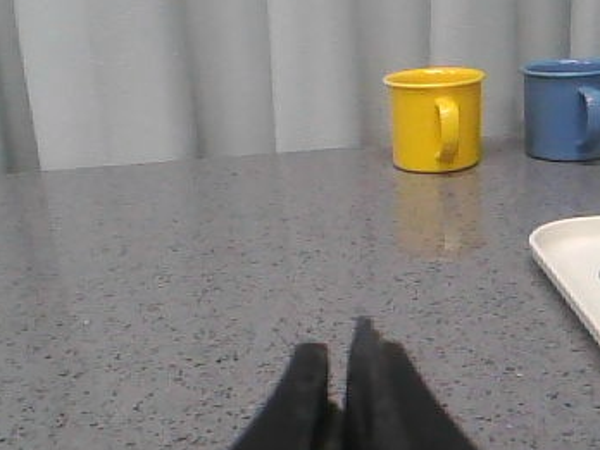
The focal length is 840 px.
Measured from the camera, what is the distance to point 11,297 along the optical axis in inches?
18.25

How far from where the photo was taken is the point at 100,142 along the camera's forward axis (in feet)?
2.381

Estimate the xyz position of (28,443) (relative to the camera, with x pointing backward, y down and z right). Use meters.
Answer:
(-0.321, 0.080, -0.099)

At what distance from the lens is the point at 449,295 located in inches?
16.17

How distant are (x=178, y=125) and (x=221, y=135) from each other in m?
0.039

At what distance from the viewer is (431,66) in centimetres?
71.5

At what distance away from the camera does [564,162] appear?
2.056 feet

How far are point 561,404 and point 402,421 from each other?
23.7 centimetres

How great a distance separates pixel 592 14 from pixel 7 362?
1.769ft

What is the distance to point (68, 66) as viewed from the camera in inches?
27.58

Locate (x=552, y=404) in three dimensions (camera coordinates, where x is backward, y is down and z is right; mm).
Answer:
(-309, 66, 93)

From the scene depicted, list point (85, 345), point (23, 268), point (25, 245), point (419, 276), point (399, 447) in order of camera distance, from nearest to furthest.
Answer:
point (399, 447)
point (85, 345)
point (419, 276)
point (23, 268)
point (25, 245)

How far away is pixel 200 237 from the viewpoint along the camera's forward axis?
53.3cm

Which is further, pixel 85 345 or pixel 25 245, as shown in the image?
pixel 25 245

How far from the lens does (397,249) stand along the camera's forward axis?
47.7cm

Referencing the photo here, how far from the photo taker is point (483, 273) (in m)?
0.433

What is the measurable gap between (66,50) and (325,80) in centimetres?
21.0

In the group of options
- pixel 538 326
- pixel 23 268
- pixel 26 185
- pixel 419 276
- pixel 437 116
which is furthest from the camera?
pixel 26 185

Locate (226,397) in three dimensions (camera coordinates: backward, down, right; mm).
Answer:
(-337, 68, -29)

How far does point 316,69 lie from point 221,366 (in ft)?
1.305

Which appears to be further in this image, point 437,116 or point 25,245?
point 437,116

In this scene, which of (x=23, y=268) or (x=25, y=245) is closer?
(x=23, y=268)

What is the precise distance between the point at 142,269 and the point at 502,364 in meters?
0.226
